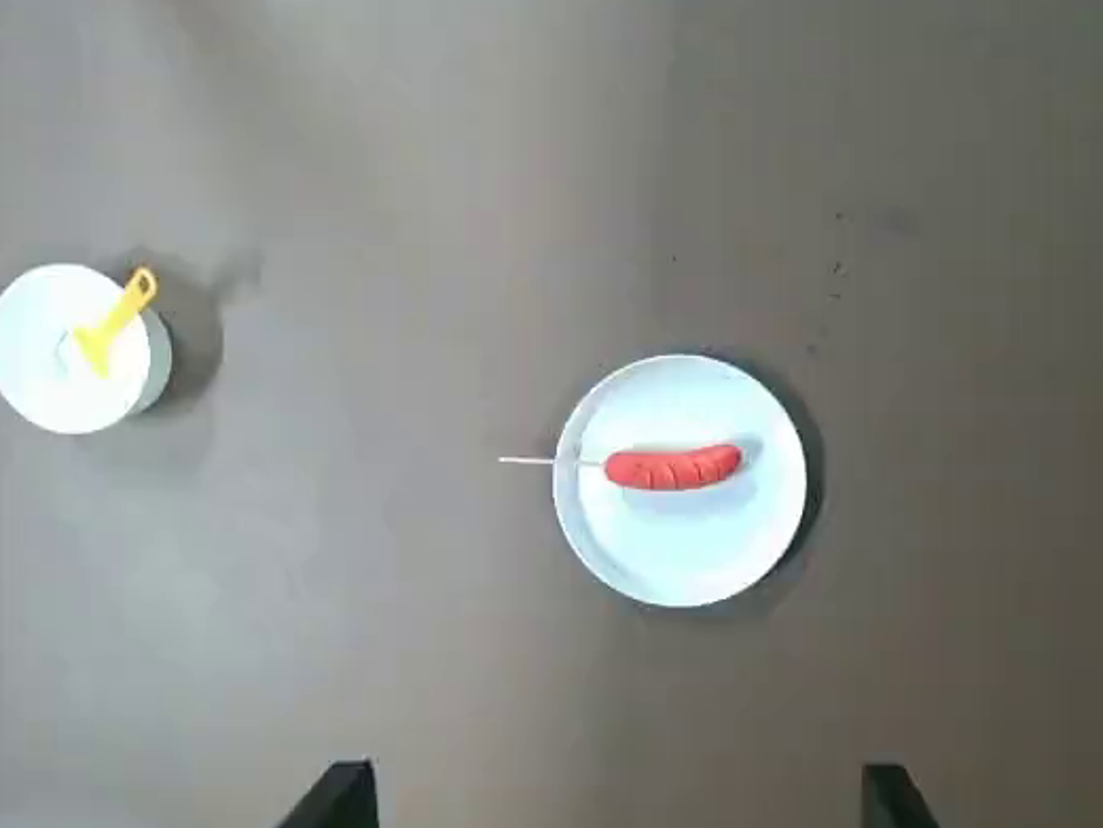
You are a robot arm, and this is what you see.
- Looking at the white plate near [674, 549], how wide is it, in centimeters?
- 18.5 cm or so.
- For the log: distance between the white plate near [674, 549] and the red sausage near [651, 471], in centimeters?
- Approximately 6.9 cm.
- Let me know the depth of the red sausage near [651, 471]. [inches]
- Its depth is about 23.0 in.
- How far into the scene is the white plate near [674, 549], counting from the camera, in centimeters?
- I'd estimate 61.7 cm.
